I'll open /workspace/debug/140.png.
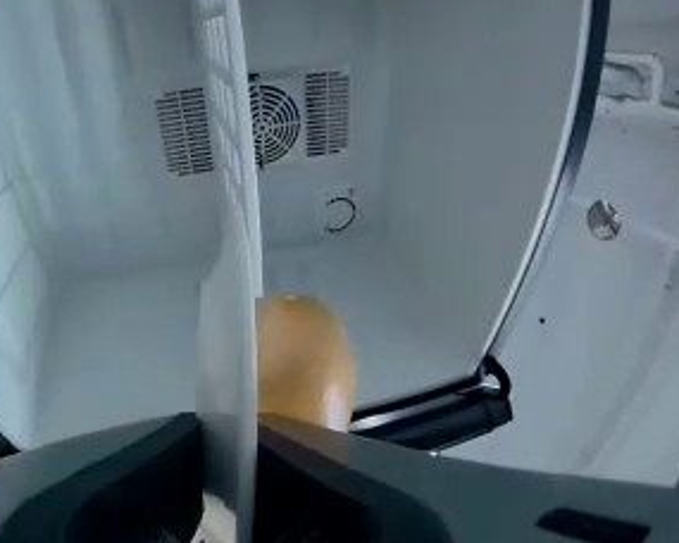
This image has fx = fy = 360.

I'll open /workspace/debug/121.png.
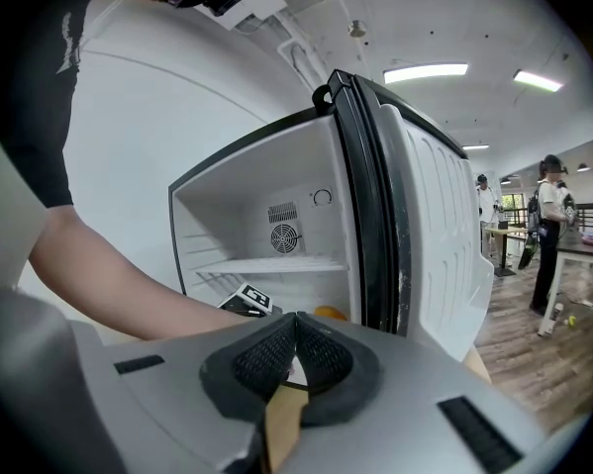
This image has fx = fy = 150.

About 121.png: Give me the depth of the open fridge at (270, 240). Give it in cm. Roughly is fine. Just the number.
42

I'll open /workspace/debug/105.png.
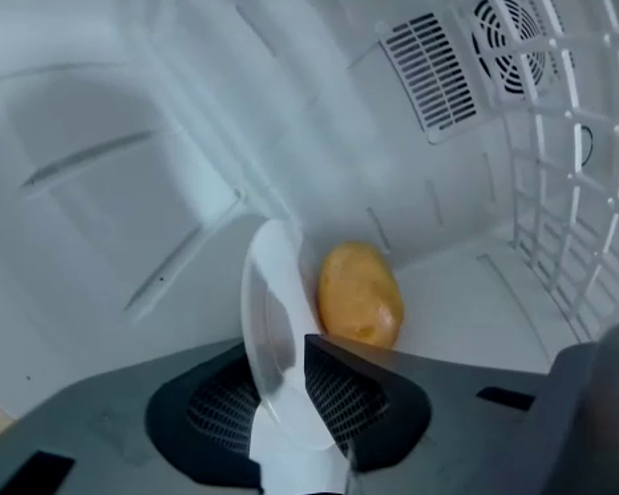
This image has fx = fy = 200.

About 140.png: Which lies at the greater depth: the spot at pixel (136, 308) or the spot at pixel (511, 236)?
spot at pixel (136, 308)

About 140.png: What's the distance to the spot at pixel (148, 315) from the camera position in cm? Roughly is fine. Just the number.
33

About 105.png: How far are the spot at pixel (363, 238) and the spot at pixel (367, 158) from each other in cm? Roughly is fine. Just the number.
8

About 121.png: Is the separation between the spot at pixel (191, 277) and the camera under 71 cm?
yes

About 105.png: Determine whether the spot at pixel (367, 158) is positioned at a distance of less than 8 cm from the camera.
no

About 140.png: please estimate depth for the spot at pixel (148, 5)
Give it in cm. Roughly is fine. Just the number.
23

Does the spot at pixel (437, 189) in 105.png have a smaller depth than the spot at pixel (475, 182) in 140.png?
yes

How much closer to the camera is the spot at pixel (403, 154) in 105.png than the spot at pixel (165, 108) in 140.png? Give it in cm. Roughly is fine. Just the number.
13

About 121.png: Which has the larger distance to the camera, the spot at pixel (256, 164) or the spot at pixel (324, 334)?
spot at pixel (256, 164)

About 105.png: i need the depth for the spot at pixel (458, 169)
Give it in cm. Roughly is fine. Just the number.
15

